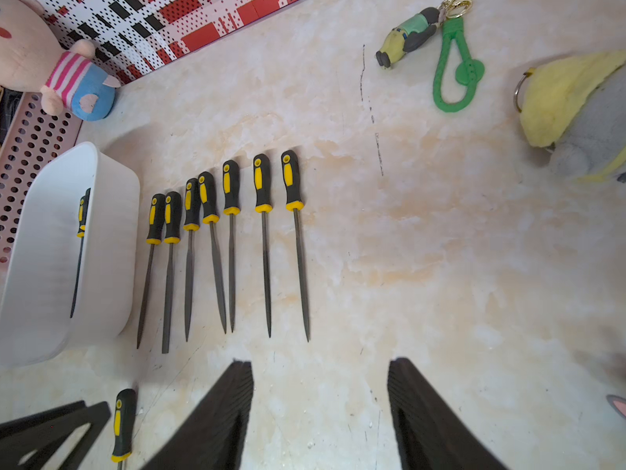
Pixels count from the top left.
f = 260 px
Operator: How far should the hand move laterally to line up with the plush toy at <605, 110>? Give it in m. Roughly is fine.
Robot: Right 0.16 m
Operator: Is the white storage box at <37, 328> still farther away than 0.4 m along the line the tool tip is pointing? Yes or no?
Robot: No
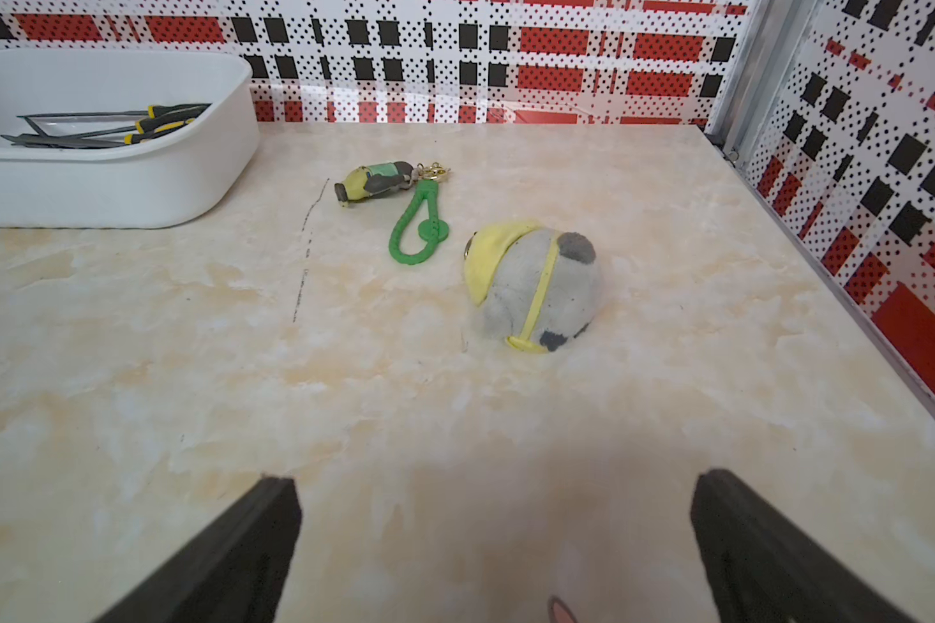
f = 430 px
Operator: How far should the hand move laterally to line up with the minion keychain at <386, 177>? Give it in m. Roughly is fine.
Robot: Left 0.08 m
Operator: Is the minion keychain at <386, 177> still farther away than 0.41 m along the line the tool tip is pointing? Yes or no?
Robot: No
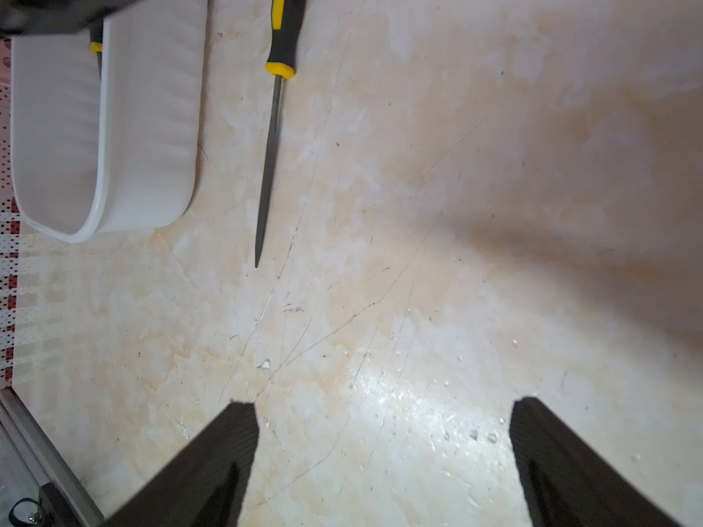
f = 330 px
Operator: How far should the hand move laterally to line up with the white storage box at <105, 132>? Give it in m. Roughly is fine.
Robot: Left 0.16 m
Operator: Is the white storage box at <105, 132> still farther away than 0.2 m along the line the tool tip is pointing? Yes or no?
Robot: No
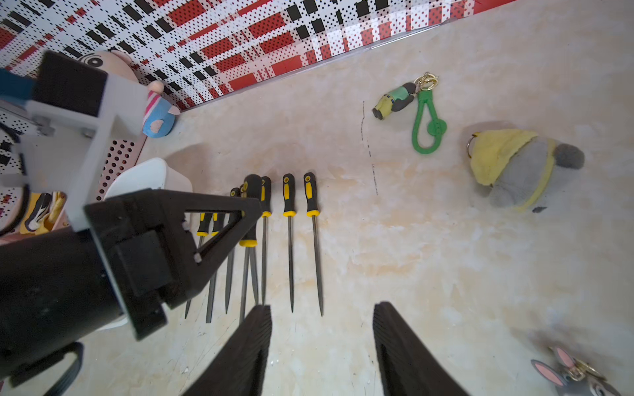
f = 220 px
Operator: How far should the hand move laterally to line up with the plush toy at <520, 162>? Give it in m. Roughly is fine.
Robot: Right 0.17 m
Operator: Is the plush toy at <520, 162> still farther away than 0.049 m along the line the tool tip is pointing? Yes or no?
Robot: Yes
